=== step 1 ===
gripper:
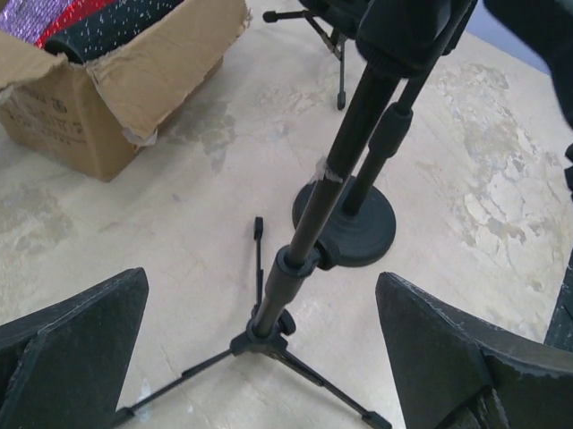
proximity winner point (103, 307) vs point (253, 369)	point (103, 307)
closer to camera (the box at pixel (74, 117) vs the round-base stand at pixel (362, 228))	box
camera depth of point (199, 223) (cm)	37.8
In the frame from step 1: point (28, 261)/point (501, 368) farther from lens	point (28, 261)
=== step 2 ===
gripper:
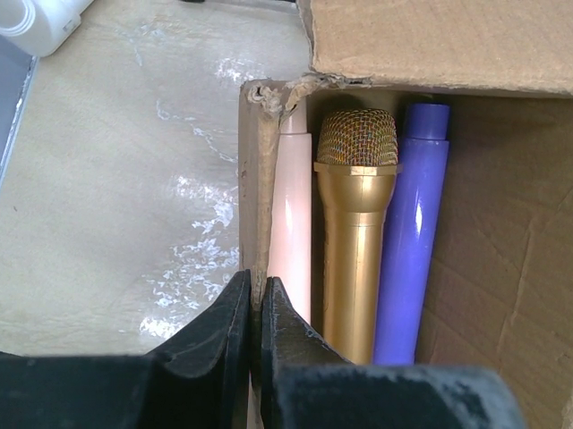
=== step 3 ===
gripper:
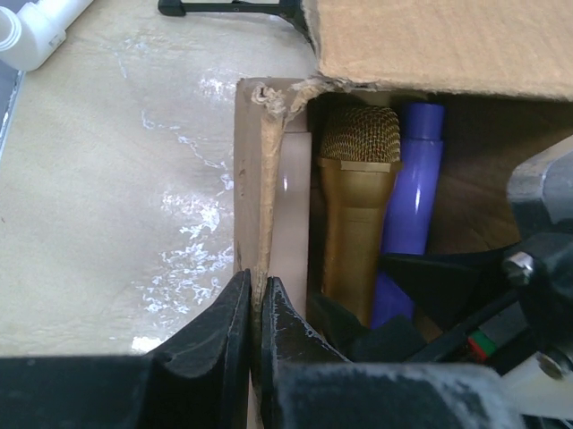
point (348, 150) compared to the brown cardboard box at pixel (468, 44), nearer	brown cardboard box at pixel (468, 44)
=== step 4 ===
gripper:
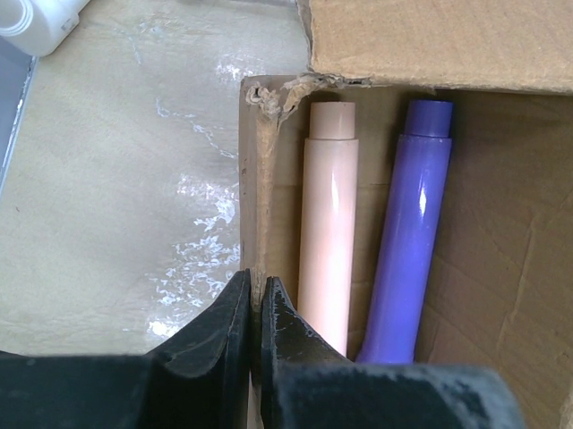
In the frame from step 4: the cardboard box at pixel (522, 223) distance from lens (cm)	19.6
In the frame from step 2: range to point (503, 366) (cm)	20.8
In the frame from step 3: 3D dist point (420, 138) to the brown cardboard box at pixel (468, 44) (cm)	10.8
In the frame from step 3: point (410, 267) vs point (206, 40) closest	point (410, 267)
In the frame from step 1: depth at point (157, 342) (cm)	30.8
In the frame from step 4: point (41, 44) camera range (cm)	29.0
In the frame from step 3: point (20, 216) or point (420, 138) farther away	point (20, 216)
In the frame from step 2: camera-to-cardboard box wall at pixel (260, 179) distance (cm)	11.3
